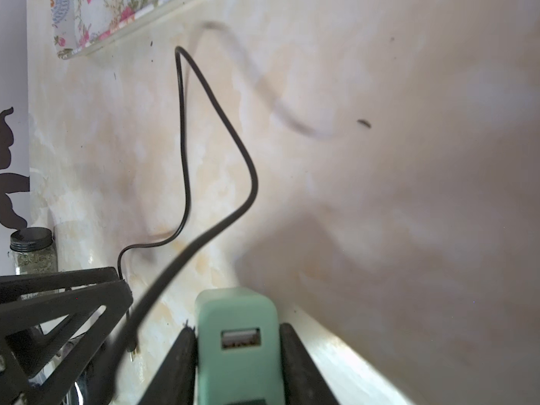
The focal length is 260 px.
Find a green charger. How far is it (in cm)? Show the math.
Location: (239, 358)
Edges: (198, 364), (281, 358)
Size in pixels = √((281 − 198)² + (364 − 358)²) = 83 px
Physical size ≈ 2.6 cm
Distance from the camera = focal length × physical size ÷ size in pixels = 260 × 2.6 ÷ 83 = 8.1 cm
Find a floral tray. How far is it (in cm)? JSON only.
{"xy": [99, 4], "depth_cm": 19.3}
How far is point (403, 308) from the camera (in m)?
0.084
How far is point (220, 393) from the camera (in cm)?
8.0
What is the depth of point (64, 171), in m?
0.289
